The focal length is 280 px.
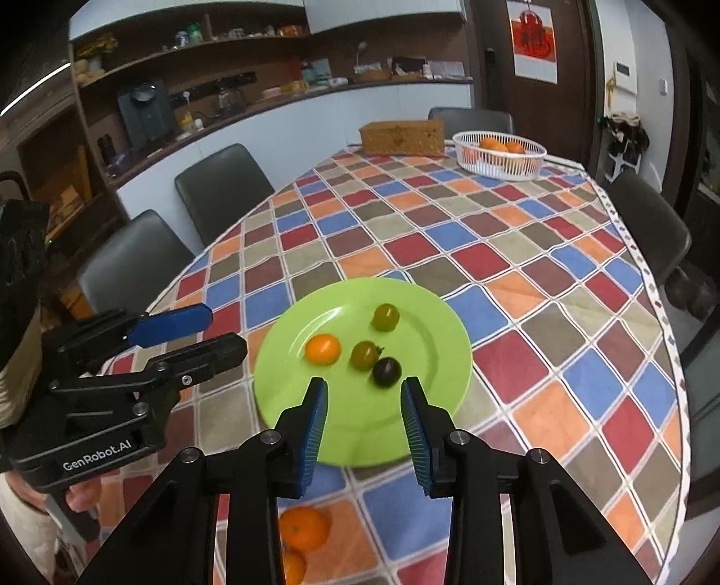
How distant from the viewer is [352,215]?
1.650 feet

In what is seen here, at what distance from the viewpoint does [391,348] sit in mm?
282

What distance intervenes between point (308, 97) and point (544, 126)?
1669 mm

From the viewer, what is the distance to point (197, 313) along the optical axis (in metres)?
0.147

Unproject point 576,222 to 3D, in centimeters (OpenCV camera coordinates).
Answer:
(41.3, -17.2, 40.5)

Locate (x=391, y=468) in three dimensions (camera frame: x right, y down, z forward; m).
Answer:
(0.022, 0.131, 0.204)

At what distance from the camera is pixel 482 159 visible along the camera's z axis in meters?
0.562

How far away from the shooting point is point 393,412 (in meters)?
0.234

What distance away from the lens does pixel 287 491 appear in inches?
2.43

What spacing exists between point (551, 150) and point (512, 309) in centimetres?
210.8

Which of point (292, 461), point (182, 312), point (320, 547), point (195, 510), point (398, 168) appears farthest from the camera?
point (398, 168)

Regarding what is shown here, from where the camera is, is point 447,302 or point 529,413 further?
point 447,302

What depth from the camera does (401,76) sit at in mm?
1310

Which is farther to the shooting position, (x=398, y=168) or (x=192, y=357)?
(x=398, y=168)

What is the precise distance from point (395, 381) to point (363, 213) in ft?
1.159

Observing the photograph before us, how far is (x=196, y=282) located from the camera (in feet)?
1.460

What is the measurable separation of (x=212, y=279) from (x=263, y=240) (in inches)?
4.91

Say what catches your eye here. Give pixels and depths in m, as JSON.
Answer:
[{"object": "dark tomato", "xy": [387, 371], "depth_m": 0.242}]
